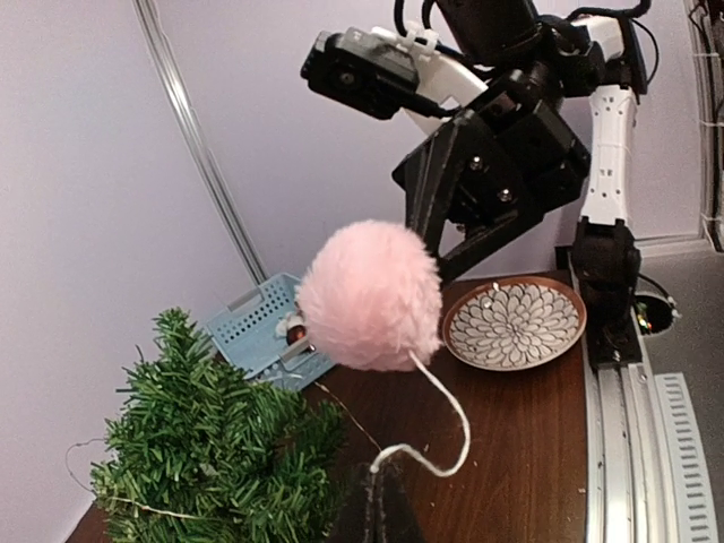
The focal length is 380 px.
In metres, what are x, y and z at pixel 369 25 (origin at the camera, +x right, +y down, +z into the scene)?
(-0.004, -0.457, 0.569)

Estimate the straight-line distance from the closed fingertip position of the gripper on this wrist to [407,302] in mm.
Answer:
56

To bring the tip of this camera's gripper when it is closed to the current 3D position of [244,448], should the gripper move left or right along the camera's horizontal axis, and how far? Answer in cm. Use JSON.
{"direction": "left", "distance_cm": 8.0}

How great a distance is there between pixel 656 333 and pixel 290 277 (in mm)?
676

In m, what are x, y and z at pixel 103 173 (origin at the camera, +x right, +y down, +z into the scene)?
(-0.530, -0.217, 0.602)

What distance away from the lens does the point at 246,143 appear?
0.783 m

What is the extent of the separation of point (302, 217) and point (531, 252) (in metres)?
0.496

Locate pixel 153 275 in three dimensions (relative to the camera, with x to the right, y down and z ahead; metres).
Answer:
(-0.450, -0.017, 0.697)

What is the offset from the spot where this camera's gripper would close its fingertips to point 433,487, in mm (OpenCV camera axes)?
(65, 165, 272)

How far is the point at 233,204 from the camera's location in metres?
0.882

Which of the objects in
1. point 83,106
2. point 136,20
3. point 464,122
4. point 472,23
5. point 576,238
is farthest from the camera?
point 136,20

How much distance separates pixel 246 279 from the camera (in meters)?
0.935

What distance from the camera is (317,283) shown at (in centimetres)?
12.9

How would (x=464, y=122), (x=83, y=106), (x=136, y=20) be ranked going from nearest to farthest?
(x=464, y=122)
(x=83, y=106)
(x=136, y=20)

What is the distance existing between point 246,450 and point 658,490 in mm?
365

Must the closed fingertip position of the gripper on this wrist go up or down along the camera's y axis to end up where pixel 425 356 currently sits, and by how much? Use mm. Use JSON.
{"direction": "up", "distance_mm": 27}

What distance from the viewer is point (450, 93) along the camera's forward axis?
0.579 feet

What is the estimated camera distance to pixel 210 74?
714mm

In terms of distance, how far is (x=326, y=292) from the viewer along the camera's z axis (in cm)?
12.5

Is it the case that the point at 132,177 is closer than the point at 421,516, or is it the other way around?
the point at 421,516

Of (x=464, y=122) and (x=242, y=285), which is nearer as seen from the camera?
(x=464, y=122)

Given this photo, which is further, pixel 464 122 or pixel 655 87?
pixel 655 87

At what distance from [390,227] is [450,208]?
0.235 ft

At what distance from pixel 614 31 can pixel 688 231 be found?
0.432 meters

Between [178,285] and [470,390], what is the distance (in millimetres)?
629

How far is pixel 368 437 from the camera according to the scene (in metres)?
0.458

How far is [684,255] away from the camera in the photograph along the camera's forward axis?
50.9cm
